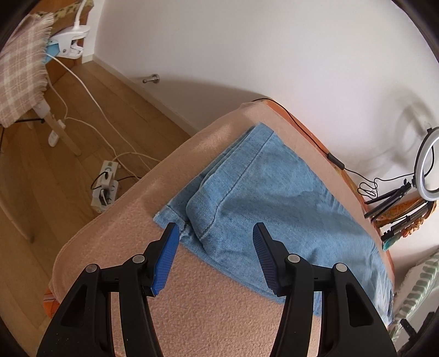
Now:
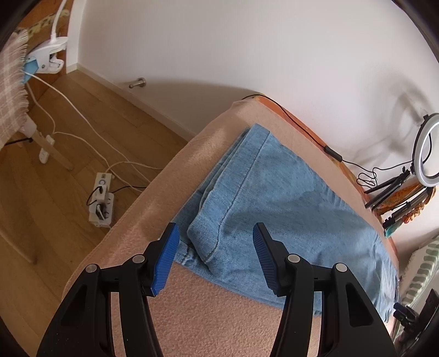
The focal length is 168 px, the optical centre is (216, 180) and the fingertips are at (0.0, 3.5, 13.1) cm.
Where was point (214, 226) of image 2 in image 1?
[212, 205]
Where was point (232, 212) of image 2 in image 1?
[231, 197]
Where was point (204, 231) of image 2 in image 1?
[202, 207]
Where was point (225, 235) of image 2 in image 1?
[222, 216]
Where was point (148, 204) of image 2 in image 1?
[153, 181]
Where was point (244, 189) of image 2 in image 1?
[244, 179]
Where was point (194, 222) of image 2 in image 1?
[193, 197]
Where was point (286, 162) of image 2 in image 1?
[287, 160]
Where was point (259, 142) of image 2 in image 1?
[262, 139]
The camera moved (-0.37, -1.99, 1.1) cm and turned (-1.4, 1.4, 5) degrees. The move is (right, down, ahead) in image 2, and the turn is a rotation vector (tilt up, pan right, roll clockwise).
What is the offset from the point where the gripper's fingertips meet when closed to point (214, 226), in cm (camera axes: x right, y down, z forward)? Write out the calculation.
Match in image 1: (212, 205)
Lens distortion: small
With the camera's turn undone = (212, 205) rotated by (1.4, -1.4, -5) degrees = (210, 201)
Parallax in y = 201 - 226 = -25 px
Pixels from centre = 201 - 180 = 21 px
Depth = (focal length * move down - pixels from centre * move ahead) / parallax = (168 * (-1.99) - 21 * 1.1) / (-25) = (-334.32 - 23.1) / (-25) = -357.42 / (-25) = 14.3 cm
Right of the camera = (x - centre x) * depth / focal length = (214 - 216) * 14.3 / 168 = -0.2 cm
Down from the camera = (y - centre y) * depth / focal length = (226 - 180) * 14.3 / 168 = 3.9 cm
From the fingertips = (right, down, depth) - fingertips = (-0.2, 3.9, 14.3) - (0.0, 3.5, 13.1) = (-0.2, 0.4, 1.2) cm
If I closed now, would that point be between the fingertips? maybe
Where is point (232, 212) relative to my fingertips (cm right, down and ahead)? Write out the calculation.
Match in image 1: (231, 197)
Lens distortion: small
With the camera's turn undone = (231, 197) rotated by (1.4, -1.4, -5) degrees = (228, 192)
Parallax in y = 192 - 212 = -20 px
Pixels from centre = 192 - 180 = 12 px
Depth = (focal length * move down - pixels from centre * move ahead) / parallax = (168 * (-1.99) - 12 * 1.1) / (-20) = (-334.32 - 13.2) / (-20) = -347.52 / (-20) = 17.4 cm
Right of the camera = (x - centre x) * depth / focal length = (232 - 216) * 17.4 / 168 = 1.7 cm
Down from the camera = (y - centre y) * depth / focal length = (212 - 180) * 17.4 / 168 = 3.3 cm
From the fingertips = (right, down, depth) - fingertips = (1.7, 3.3, 17.4) - (0.0, 3.5, 13.1) = (1.7, -0.2, 4.3) cm
If I closed now, would that point be between the fingertips? no
